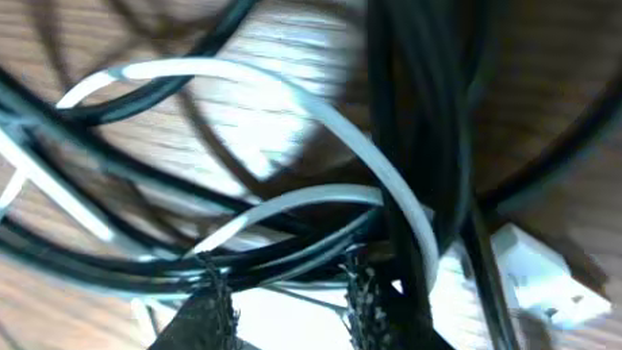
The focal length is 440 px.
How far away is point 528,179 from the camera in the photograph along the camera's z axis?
0.087 metres

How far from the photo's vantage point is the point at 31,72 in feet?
0.357

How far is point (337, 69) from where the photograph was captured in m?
0.087

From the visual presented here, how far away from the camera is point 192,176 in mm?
109

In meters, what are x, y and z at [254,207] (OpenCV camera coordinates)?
(-0.014, 0.008, 0.108)

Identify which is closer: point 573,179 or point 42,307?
point 573,179

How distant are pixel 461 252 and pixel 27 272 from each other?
14.5 cm

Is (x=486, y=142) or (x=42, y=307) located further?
(x=42, y=307)

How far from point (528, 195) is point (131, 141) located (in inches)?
3.60

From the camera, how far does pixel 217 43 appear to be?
9.0 centimetres

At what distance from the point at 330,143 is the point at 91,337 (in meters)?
0.123

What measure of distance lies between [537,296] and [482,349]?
0.069 feet

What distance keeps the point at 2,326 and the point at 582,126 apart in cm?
21.0

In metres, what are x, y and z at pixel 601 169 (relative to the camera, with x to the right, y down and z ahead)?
(0.052, -0.001, 0.082)

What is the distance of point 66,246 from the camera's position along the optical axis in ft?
0.451

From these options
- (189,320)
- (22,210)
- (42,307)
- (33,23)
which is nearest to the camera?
(189,320)

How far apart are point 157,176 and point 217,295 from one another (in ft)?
0.123

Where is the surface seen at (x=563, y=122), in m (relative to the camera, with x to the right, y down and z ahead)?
(0.044, -0.009, 0.080)

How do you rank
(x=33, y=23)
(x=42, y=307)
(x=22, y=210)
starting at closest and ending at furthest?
(x=33, y=23) → (x=22, y=210) → (x=42, y=307)

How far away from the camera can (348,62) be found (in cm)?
8.5

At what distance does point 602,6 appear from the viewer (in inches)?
2.78

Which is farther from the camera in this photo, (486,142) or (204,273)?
(204,273)

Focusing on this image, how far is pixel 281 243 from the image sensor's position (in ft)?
0.357
